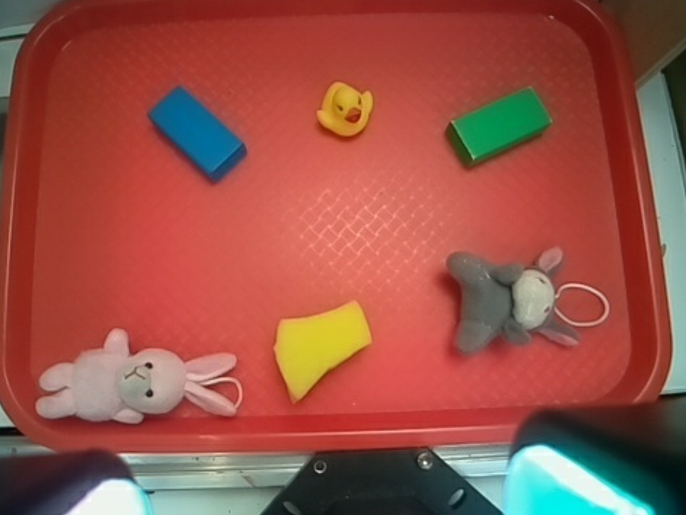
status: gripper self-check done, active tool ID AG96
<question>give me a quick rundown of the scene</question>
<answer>A red tray holds a blue block, a green block, a small yellow duck and a yellow piece with a curved edge. A pink bunny plush and a grey plush animal, each with a cord loop, are lying on it too. Dark gripper parts show along the bottom edge of the view.</answer>
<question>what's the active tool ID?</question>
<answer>AG96</answer>
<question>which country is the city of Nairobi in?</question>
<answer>Kenya</answer>
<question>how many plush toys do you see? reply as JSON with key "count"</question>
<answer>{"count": 2}</answer>
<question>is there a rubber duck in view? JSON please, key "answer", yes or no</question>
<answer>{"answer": "yes"}</answer>
<question>What's the distance between the tray at (84,238) and the gray animal at (505,301)?</question>
<answer>Around 10.2 in.</answer>
<question>Find the distance between pixel (386,147) and pixel (534,276).</question>
<answer>roughly 4.7 in</answer>
